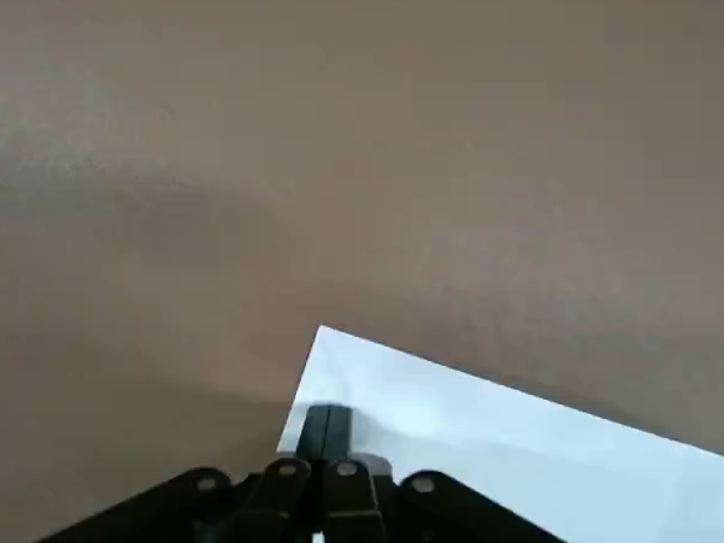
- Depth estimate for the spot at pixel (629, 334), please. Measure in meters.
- 0.168 m.
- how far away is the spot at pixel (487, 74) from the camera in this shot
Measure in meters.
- 0.160 m.
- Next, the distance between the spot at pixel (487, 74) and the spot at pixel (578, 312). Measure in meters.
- 0.089 m.
